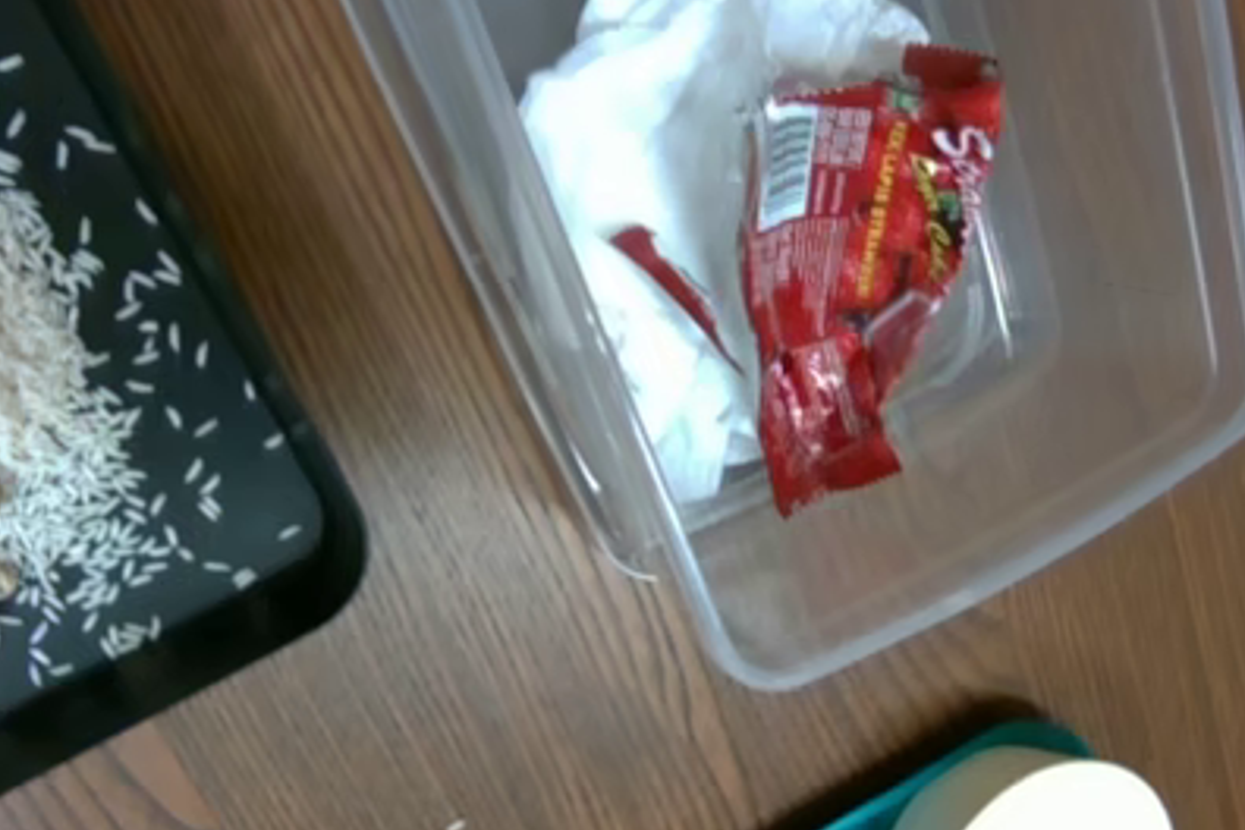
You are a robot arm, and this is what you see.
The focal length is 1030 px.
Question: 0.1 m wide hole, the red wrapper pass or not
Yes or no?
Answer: yes

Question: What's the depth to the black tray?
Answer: It's 0.301 m away.

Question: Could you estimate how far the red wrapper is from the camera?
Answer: Estimated at 0.298 m.

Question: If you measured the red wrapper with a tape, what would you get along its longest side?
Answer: Best guess, 0.123 m.

